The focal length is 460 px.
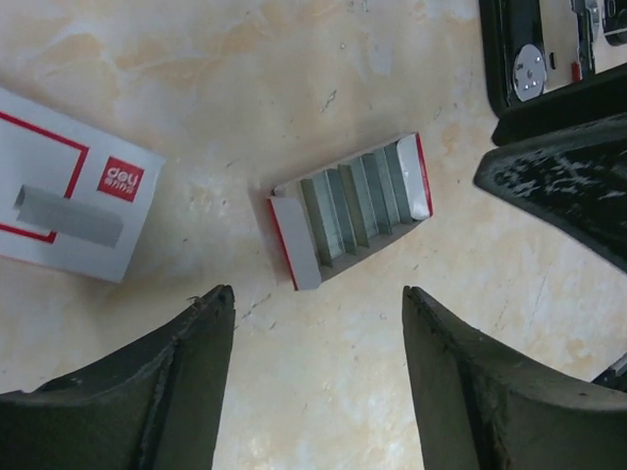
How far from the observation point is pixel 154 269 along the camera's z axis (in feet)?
0.479

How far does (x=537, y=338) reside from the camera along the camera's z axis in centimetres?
29.8

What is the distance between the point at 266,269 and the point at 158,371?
3.54 inches

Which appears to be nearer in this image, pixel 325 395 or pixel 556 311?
pixel 325 395

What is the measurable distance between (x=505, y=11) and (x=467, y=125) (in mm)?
55

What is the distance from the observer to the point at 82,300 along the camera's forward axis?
13.5 cm

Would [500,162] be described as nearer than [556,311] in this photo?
Yes

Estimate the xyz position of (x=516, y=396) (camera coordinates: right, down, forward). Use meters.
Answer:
(0.028, 0.023, 0.064)

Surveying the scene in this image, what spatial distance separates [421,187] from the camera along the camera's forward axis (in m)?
0.198

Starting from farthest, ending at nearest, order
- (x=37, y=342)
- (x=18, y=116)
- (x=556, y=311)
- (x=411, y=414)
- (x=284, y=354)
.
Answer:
1. (x=556, y=311)
2. (x=411, y=414)
3. (x=284, y=354)
4. (x=37, y=342)
5. (x=18, y=116)

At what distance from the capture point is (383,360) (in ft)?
0.705

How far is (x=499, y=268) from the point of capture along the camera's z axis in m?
0.258

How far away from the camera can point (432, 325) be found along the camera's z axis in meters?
0.107

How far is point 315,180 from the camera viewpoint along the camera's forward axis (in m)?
0.170

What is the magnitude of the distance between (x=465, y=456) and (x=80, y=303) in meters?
0.111

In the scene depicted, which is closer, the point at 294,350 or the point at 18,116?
the point at 18,116

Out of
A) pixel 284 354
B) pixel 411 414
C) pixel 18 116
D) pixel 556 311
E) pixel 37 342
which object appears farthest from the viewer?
pixel 556 311

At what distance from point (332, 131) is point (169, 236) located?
73mm

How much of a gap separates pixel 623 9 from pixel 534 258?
0.141 m

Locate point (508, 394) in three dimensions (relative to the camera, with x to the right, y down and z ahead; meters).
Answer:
(0.028, 0.023, 0.066)

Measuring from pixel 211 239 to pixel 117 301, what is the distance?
0.035 meters

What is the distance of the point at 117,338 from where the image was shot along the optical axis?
0.469ft

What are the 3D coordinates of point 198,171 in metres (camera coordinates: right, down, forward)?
(-0.037, -0.021, 0.150)
